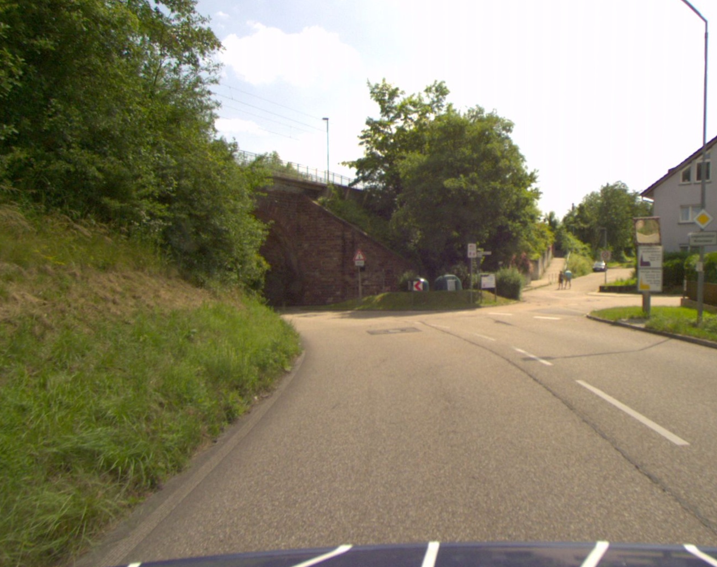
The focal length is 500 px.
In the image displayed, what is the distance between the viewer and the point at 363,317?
26473 mm

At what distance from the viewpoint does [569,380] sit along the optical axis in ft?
24.2

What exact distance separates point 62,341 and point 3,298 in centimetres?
82

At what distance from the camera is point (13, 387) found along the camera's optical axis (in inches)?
182

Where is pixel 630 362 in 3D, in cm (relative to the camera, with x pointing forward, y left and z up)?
(854, -509, -146)

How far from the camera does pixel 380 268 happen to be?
119 feet

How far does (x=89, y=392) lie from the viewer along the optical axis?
515cm

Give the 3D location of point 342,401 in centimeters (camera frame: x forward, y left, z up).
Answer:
(752, 16, -175)

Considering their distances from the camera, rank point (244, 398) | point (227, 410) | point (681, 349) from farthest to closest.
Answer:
point (681, 349)
point (244, 398)
point (227, 410)

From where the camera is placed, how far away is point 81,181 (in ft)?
28.8

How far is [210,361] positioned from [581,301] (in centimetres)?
2318

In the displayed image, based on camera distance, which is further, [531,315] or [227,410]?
[531,315]

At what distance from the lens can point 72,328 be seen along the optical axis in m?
6.28

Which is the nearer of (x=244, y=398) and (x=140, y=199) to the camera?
(x=244, y=398)

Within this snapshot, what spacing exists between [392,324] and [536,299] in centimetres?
1315

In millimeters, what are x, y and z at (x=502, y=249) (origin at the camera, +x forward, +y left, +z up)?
(37629, -11477, 2662)

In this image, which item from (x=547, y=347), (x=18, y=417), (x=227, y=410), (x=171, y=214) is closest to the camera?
(x=18, y=417)

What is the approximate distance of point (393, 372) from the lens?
9.77 m

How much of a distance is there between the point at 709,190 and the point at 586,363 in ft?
103

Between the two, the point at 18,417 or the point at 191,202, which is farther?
the point at 191,202

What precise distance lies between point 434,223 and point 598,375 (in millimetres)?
21608

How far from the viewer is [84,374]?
17.7ft

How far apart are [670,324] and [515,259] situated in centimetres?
3065
